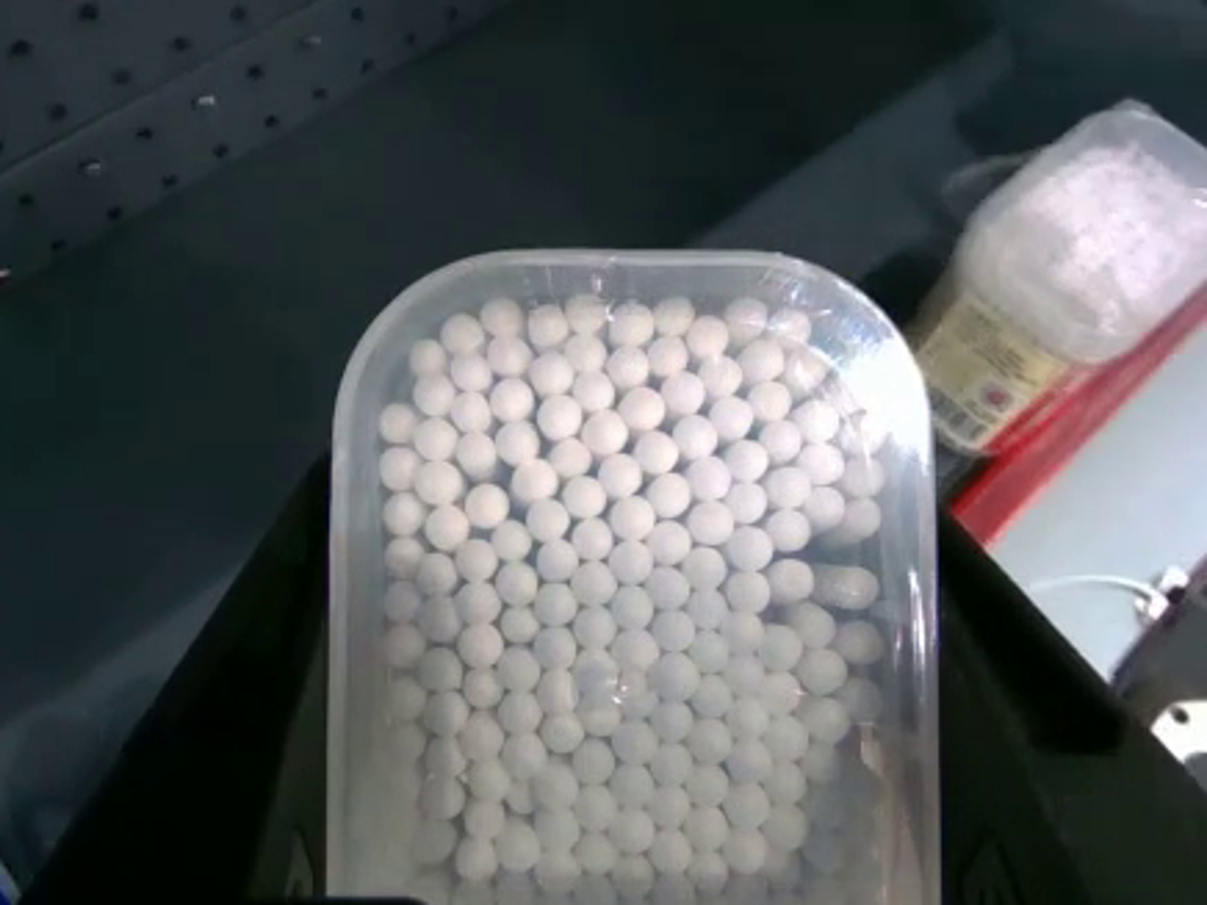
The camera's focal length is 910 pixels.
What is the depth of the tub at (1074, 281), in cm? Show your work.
True span: about 6.0 cm
Endpoints: (997, 189), (1131, 348)
Span in pixels = sqrt((1131 - 997)^2 + (348 - 189)^2) = 208 px
Distance = focal length * true span / span in pixels = 910 * 6.0 / 208 = 26.2 cm
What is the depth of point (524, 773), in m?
0.099
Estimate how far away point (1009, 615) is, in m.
0.099
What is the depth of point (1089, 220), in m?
0.255
